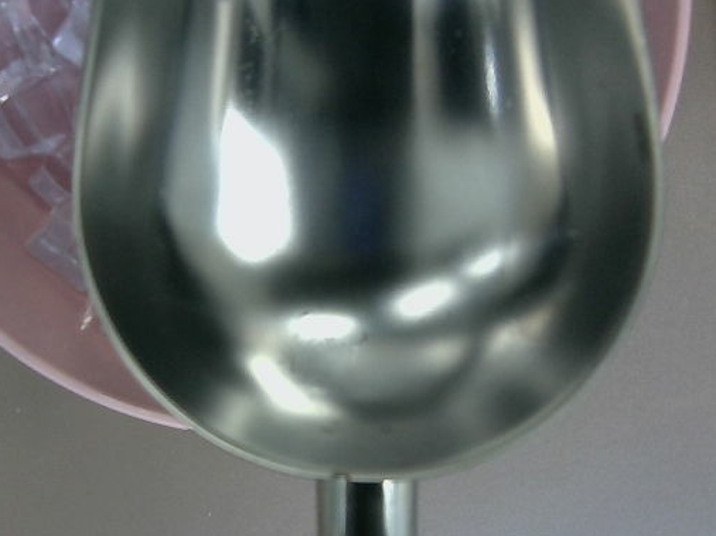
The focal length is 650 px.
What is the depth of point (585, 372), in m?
0.117
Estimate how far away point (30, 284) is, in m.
0.181
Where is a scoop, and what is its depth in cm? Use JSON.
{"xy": [365, 181], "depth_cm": 12.1}
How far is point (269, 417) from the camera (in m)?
0.110
